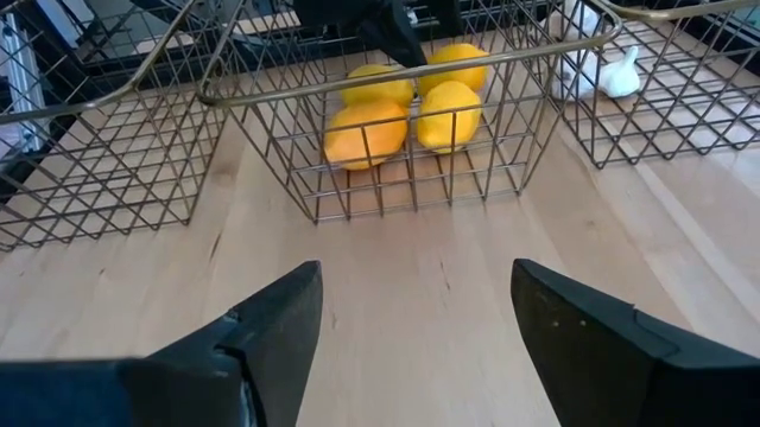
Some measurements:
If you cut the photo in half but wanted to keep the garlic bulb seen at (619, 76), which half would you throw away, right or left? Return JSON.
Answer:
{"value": "left"}
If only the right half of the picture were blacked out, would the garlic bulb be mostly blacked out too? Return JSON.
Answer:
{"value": "yes"}
